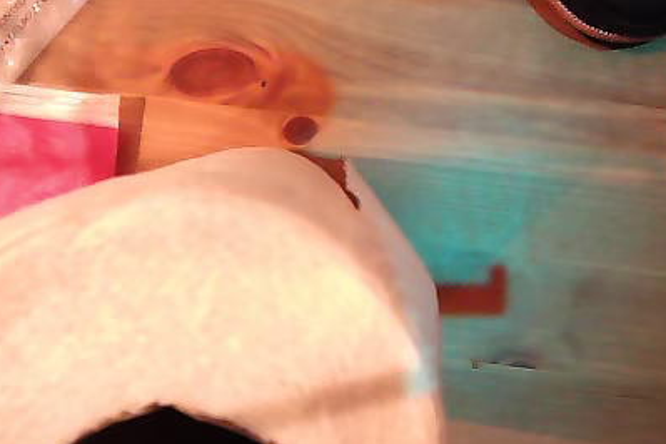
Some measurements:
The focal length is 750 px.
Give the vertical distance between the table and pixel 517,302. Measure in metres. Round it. Its height is 0.00 m.
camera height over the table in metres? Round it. It's 0.31 m up.
